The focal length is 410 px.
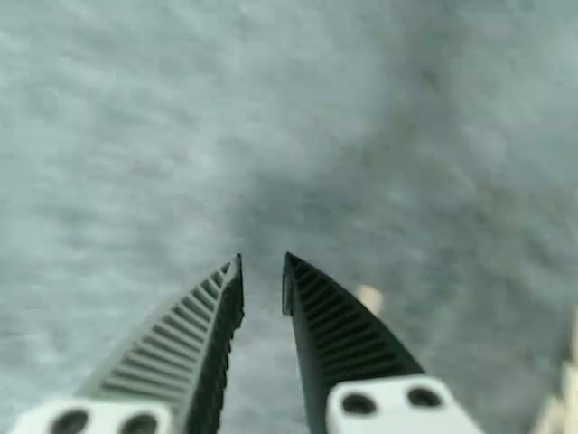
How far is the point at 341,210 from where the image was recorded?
5.13 inches

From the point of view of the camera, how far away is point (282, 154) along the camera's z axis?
12.7 cm

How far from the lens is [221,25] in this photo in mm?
120

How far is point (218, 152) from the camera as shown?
12.6 centimetres

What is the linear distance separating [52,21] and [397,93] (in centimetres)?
10.4

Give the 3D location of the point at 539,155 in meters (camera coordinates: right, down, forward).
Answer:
(0.080, -0.020, 0.130)

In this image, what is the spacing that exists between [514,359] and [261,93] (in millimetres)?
123

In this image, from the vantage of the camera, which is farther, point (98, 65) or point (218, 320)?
point (98, 65)

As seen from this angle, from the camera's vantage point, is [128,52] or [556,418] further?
[556,418]

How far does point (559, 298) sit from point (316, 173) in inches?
3.67

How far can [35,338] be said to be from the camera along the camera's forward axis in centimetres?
13.4

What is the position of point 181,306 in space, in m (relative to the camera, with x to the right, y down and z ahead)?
(-0.027, 0.022, 0.103)

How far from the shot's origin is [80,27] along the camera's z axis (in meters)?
0.119

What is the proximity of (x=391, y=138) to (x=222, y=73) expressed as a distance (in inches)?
2.17

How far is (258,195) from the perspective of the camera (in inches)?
5.06

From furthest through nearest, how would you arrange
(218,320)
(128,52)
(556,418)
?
(556,418) > (128,52) > (218,320)

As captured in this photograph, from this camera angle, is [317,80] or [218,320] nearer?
[218,320]

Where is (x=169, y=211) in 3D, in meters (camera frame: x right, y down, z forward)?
(-0.038, -0.002, 0.129)

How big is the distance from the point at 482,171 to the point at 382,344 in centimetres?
7.1

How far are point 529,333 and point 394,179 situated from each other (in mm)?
72

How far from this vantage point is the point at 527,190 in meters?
0.132

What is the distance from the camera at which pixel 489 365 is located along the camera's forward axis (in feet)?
0.464

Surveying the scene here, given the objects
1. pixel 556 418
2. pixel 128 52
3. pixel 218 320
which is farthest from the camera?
pixel 556 418
